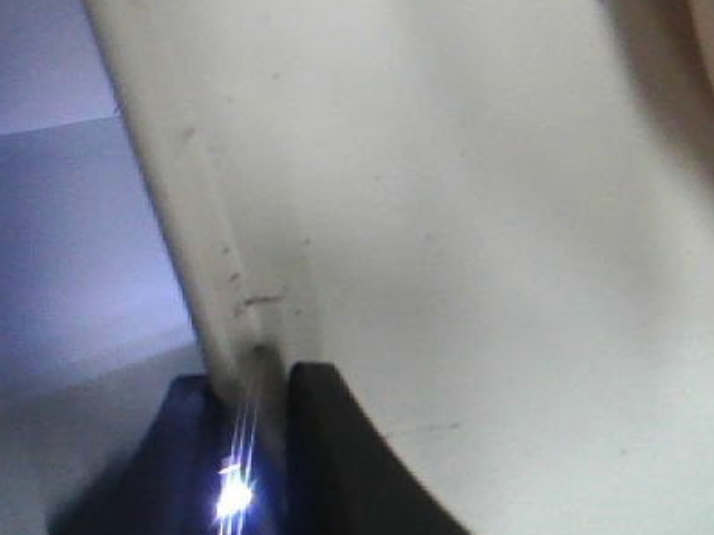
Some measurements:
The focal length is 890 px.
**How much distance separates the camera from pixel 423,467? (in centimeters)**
15 centimeters

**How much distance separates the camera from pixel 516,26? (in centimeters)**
14 centimeters

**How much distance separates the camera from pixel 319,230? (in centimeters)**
13 centimeters

